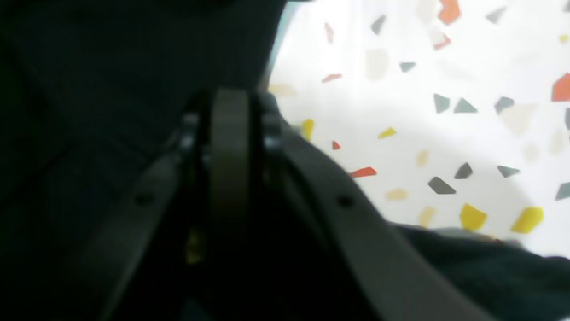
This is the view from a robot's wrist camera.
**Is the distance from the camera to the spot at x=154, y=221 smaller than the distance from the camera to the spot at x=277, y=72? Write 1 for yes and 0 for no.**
1

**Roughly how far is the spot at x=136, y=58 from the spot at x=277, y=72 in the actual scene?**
58 millimeters

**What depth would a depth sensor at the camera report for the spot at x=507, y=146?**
213 millimeters

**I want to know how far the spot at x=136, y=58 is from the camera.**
170 millimeters

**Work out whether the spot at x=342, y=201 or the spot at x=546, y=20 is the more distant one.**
the spot at x=546, y=20

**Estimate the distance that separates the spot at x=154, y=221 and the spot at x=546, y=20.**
192 millimeters

